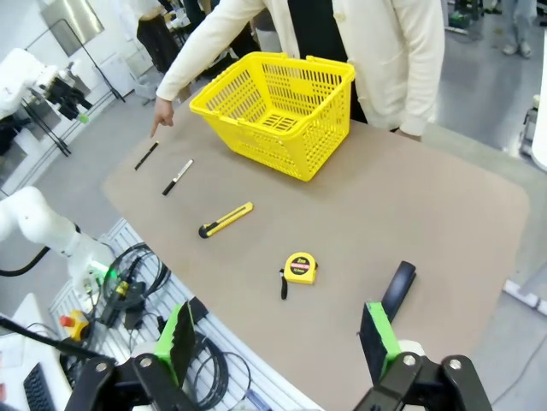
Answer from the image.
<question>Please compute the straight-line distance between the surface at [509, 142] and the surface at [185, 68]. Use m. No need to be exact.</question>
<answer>Around 1.97 meters.</answer>
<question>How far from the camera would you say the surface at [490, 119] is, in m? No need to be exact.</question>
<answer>Around 1.74 meters.</answer>
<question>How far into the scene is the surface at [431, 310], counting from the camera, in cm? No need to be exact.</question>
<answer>The depth is 48 centimeters.</answer>
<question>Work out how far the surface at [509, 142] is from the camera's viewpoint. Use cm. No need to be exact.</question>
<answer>159 centimeters or so.</answer>
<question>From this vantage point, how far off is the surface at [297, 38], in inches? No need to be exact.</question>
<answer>Roughly 30 inches.</answer>
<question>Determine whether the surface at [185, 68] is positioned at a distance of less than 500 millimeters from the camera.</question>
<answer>nope</answer>
